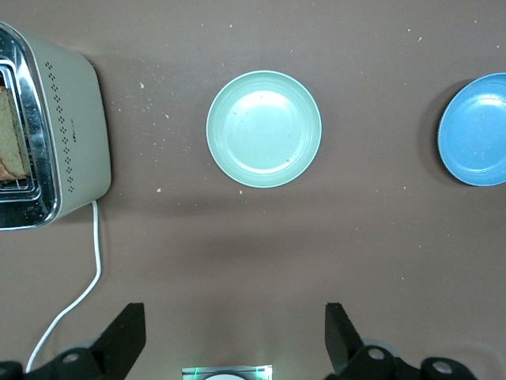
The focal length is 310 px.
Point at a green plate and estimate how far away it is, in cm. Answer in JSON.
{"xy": [264, 122], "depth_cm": 54.2}
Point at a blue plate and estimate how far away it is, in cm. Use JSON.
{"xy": [471, 138], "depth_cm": 55.5}
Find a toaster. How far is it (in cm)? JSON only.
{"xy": [50, 81], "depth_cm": 37.9}
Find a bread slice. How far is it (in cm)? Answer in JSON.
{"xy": [13, 169], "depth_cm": 36.0}
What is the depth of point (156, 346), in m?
0.646
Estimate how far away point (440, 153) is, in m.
0.550
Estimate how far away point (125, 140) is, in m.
0.546
